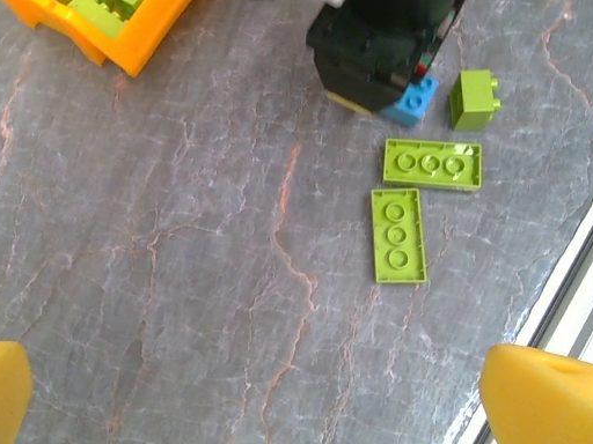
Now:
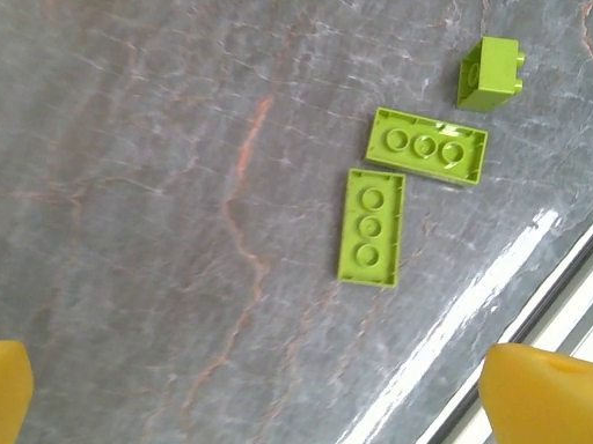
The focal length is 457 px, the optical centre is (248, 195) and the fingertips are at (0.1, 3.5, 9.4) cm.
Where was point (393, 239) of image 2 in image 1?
[417, 242]
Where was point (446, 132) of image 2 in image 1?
[446, 150]
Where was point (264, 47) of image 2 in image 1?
[288, 107]
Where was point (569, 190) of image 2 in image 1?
[563, 182]
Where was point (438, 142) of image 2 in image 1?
[441, 159]
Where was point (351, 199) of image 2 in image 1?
[377, 215]
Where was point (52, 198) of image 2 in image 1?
[133, 248]
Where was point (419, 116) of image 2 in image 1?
[422, 140]
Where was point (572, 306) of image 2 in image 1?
[585, 287]
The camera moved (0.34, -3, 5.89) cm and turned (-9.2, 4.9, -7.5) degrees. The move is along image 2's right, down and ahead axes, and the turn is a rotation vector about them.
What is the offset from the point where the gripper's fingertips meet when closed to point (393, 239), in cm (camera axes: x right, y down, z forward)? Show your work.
In image 1: (417, 242)
Lens distortion: small
Corrected for the turn = (417, 242) rotated by (9.2, -4.9, 7.5) degrees = (370, 187)
Parallax in y = 187 - 239 = -52 px
Pixels from centre = 187 - 195 = -8 px
Depth = (focal length * move down - pixels from centre * move ahead) / parallax = (457 * (-3) - (-8) * 5.89) / (-52) = (-1371 - (-47.12)) / (-52) = -1323.88 / (-52) = 25.5 cm
Right of the camera = (x - centre x) * depth / focal length = (393 - 248) * 25.5 / 457 = 8.1 cm
Down from the camera = (y - centre y) * depth / focal length = (239 - 195) * 25.5 / 457 = 2.5 cm
From the fingertips = (right, down, depth) - fingertips = (8.1, 2.5, 25.5) - (0.1, 3.5, 9.4) = (8.0, -1.0, 16.1) cm
Would closing now pinch that exact spot? no
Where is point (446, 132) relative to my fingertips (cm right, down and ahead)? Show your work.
In image 1: (446, 150)
Lens distortion: small
Corrected for the turn = (446, 150) rotated by (9.2, -4.9, 7.5) degrees = (414, 101)
Parallax in x = 414 - 446 = -32 px
Pixels from centre = 414 - 248 = 166 px
Depth = (focal length * move right - pixels from centre * move ahead) / parallax = (457 * 0.34 - 166 * 5.89) / (-32) = (155.38 - 977.74) / (-32) = -822.36 / (-32) = 25.7 cm
Right of the camera = (x - centre x) * depth / focal length = (446 - 248) * 25.7 / 457 = 11.1 cm
Down from the camera = (y - centre y) * depth / focal length = (132 - 195) * 25.7 / 457 = -3.5 cm
From the fingertips = (right, down, depth) - fingertips = (11.1, -3.5, 25.7) - (0.1, 3.5, 9.4) = (11.0, -7.0, 16.3) cm
Would closing now pinch that exact spot? no
